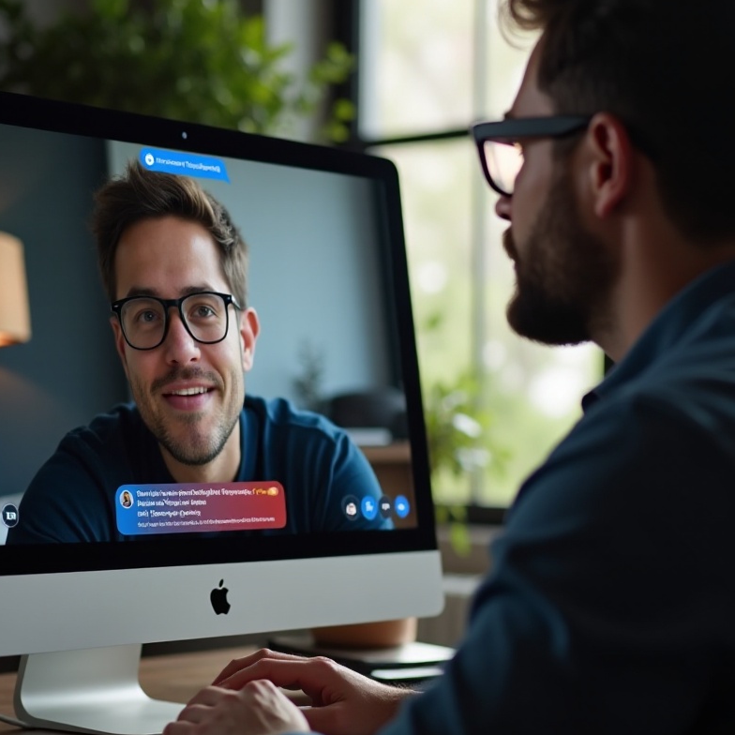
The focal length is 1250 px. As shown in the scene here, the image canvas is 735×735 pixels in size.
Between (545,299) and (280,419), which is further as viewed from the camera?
(280,419)

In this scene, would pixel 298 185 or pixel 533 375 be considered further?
pixel 533 375

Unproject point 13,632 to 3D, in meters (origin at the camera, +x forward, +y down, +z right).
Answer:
(1.17, 0.25, -0.33)

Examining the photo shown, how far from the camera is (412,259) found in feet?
11.1

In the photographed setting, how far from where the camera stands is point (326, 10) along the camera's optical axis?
11.2ft

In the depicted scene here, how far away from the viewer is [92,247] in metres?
1.30

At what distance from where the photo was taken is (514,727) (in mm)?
682

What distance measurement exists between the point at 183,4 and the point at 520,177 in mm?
1799

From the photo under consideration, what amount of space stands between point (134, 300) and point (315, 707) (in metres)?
0.45

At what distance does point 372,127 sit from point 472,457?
1.16m

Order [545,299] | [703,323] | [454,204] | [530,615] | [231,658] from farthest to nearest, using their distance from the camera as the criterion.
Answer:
[454,204] → [231,658] → [545,299] → [703,323] → [530,615]

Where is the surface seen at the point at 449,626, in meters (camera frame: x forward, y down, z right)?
(2.72, 0.56, 0.18)

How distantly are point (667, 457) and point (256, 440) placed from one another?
2.39ft

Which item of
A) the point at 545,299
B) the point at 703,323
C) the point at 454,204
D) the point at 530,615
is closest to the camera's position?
the point at 530,615

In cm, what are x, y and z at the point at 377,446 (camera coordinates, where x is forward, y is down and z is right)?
(151, 10, 1)

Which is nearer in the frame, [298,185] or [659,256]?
[659,256]

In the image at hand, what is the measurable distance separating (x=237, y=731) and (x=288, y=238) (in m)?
0.68

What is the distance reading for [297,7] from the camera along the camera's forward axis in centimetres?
331

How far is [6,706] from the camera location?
1430 mm

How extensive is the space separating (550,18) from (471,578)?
2.03 metres

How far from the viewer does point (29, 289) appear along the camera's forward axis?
127 centimetres

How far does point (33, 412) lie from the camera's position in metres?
1.24

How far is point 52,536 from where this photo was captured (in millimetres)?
1213
